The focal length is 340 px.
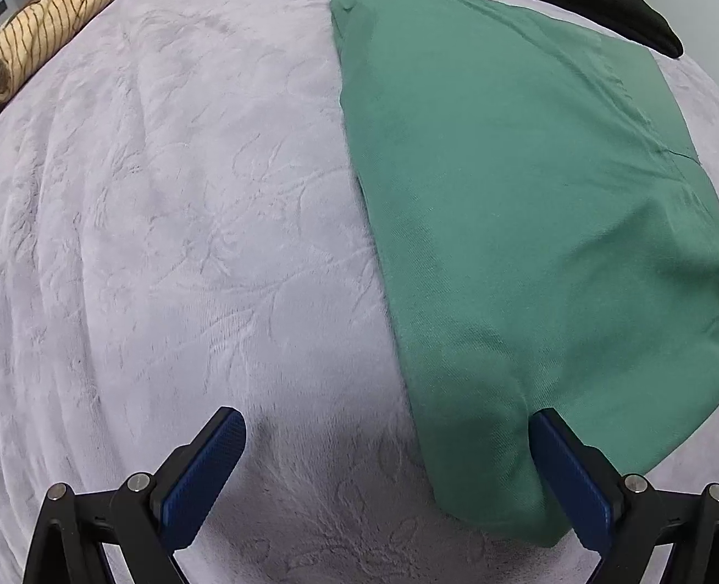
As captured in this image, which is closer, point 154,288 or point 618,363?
point 618,363

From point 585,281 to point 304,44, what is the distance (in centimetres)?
23.9

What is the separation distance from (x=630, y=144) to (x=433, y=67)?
12.2 cm

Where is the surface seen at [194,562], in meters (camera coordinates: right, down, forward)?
(-0.085, 0.129, 0.112)

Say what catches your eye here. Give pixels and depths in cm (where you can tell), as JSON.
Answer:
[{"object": "folded green garment", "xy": [518, 211], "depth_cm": 11.8}, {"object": "lilac plush bedspread", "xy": [161, 268], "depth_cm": 15.8}, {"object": "rolled yellow striped cloth", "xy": [23, 40]}]

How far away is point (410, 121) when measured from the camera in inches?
5.23

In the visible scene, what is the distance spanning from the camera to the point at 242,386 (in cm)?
14.0

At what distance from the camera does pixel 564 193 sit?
0.399 feet

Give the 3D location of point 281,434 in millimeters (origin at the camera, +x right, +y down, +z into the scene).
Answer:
(-34, 60, 133)

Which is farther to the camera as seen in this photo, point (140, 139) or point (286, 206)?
point (140, 139)

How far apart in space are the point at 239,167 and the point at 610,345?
0.20 meters

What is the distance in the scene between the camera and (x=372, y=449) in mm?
130

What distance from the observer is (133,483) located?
0.06 m

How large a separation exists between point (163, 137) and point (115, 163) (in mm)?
44

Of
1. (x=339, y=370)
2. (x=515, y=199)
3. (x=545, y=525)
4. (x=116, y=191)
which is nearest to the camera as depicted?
(x=545, y=525)

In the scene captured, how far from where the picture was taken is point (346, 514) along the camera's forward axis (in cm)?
12.3

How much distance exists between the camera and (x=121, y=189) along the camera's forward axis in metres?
0.17

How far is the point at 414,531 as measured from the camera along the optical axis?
0.12m
